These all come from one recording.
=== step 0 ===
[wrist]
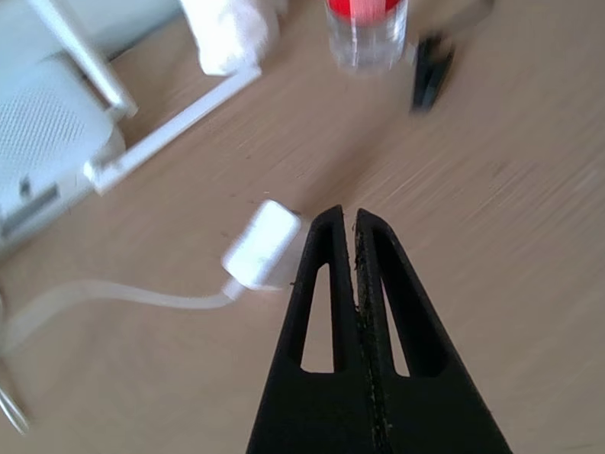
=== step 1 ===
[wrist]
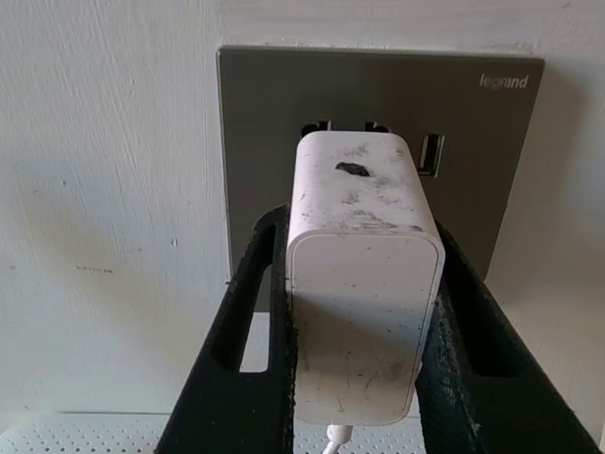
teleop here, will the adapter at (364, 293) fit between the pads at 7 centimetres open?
yes
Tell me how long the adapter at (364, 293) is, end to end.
7.1 centimetres
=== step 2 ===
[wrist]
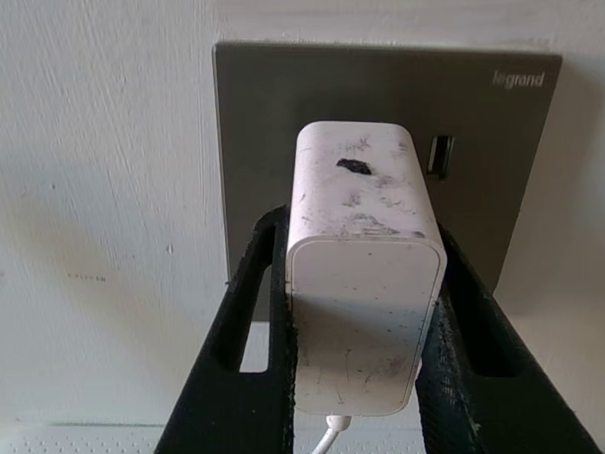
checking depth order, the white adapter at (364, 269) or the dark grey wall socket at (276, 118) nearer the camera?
the white adapter
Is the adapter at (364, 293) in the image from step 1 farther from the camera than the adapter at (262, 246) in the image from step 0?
no
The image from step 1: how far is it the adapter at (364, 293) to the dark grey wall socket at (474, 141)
7.3 centimetres
